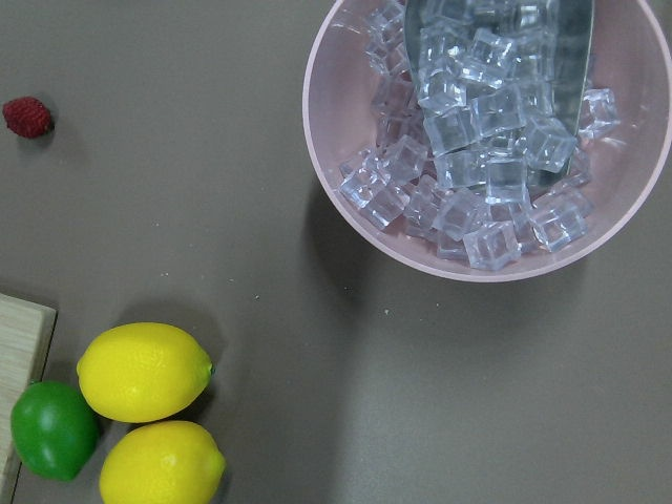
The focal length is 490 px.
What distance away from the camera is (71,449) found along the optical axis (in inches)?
13.18

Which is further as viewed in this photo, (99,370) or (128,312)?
(128,312)

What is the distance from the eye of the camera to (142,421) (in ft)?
1.07

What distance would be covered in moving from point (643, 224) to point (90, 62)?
0.44 meters

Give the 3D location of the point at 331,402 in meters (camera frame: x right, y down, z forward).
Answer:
(-0.004, 0.113, 0.361)

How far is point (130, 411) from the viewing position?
12.45 inches

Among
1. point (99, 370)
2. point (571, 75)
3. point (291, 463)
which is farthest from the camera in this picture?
point (291, 463)

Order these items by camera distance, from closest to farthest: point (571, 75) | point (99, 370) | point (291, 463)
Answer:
point (571, 75) → point (99, 370) → point (291, 463)

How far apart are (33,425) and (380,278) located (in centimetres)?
26.1

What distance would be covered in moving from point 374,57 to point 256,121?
0.11m

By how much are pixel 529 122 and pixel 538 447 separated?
22.7 cm

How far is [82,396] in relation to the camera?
35.5cm

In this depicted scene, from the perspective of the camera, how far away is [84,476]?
0.38 metres

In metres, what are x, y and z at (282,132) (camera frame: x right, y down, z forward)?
(-0.042, -0.091, 0.374)

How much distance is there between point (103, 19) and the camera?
0.40m

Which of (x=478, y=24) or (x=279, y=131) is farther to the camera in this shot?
(x=279, y=131)

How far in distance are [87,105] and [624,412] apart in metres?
0.47

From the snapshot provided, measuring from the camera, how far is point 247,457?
1.198 ft

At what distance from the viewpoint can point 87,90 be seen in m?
0.39

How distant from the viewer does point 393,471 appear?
35.4 cm

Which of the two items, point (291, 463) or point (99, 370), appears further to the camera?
point (291, 463)

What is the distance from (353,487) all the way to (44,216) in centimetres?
32.2

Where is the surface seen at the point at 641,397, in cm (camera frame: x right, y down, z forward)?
(21.3, 10.3, 33.9)
